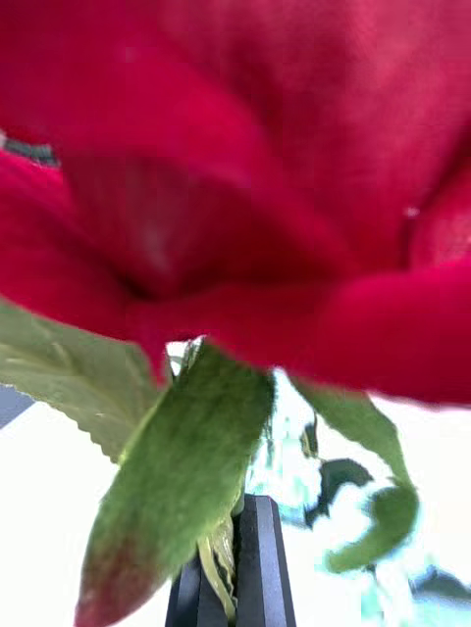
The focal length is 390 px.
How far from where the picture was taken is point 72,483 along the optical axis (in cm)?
41.9

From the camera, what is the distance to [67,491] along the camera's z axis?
410mm

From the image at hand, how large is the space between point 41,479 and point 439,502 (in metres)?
0.465

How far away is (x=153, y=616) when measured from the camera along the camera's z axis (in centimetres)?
31.8

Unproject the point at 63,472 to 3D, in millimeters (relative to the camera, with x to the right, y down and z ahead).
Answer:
(-191, 179, 429)

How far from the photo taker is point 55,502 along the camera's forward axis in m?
0.397

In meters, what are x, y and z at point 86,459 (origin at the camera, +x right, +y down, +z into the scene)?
(-0.173, 0.173, 0.451)

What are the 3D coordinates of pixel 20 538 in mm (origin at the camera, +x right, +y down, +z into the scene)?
(-202, 213, 360)

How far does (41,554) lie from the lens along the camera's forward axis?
351mm

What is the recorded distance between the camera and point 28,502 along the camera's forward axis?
1.287 ft

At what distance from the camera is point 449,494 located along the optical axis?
1.572 ft

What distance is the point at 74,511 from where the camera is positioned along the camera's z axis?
39.1 cm

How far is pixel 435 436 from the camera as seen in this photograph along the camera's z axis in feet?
1.882
